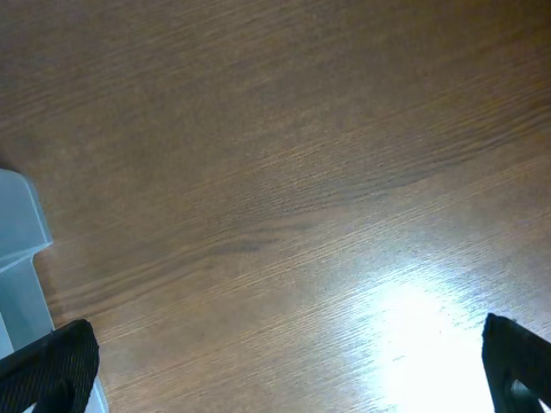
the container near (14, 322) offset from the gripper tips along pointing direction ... 17 cm
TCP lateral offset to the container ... left: 22 cm
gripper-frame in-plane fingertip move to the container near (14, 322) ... left: 22 cm, down: 15 cm
